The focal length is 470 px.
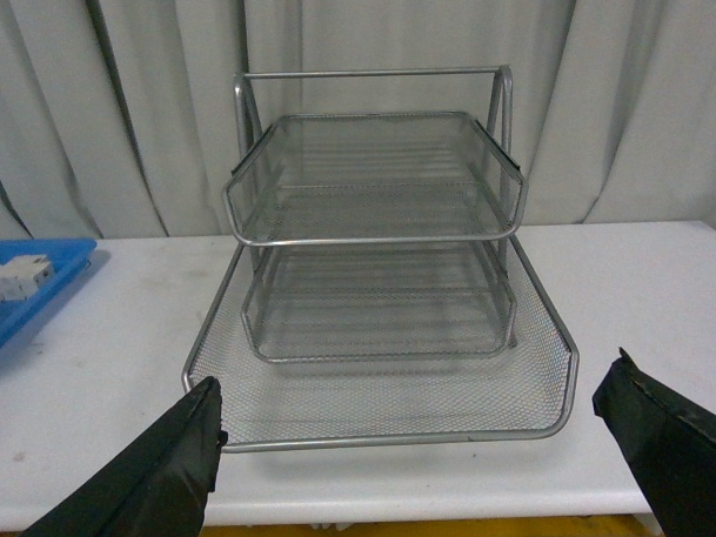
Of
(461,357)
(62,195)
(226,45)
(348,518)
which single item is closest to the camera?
(348,518)

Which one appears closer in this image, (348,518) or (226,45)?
(348,518)

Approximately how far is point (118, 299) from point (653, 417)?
644 mm

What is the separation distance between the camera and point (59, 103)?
635 millimetres

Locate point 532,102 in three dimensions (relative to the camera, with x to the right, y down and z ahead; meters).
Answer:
(0.242, -0.230, 0.651)

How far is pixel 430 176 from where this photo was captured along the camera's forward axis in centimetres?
70.4

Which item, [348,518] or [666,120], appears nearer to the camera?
[348,518]

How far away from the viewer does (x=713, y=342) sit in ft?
1.673

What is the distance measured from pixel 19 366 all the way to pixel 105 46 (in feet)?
1.369

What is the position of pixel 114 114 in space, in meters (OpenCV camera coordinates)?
(-0.339, -0.215, 0.649)

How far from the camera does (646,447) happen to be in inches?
3.41

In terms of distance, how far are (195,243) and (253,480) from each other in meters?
0.451

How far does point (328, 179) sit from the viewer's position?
2.320 ft

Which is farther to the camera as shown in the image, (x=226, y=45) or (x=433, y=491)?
(x=226, y=45)

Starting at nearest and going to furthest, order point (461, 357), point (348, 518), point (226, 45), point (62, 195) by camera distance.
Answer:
1. point (348, 518)
2. point (461, 357)
3. point (226, 45)
4. point (62, 195)

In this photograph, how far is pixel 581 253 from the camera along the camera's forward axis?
68.1 cm

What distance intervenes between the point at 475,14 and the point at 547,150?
215 mm

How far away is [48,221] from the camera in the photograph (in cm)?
74.2

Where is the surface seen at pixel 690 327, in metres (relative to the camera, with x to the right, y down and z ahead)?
(0.383, 0.068, 0.535)

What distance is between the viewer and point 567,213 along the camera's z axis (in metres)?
0.725

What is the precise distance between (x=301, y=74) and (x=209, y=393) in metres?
0.578

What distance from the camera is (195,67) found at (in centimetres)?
60.4
